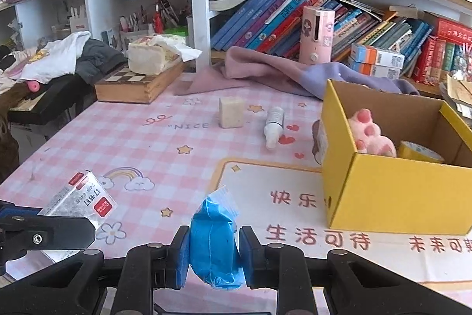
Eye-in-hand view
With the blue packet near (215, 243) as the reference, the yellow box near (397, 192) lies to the right in the picture.
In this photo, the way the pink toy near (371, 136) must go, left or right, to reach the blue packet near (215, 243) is left.
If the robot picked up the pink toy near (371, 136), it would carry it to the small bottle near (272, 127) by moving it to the left in the frame.
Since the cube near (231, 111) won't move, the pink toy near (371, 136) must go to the left in the image to meet it.
